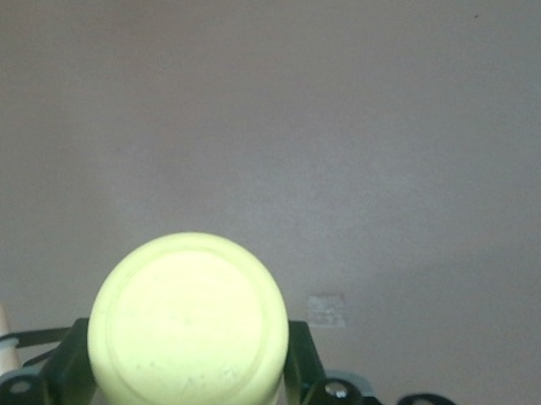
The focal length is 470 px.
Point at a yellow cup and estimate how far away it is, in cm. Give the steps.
Position in the image: (188, 345)
Edge pixels: (88, 346), (287, 346)
Size in pixels = 287 - 88 = 199 px
Actual size ~ 5.1 cm
Depth = focal length * actual size / size in pixels = 470 * 5.1 / 199 = 12.0 cm
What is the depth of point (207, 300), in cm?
12.1
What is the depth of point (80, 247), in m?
0.365
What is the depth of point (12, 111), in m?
0.401
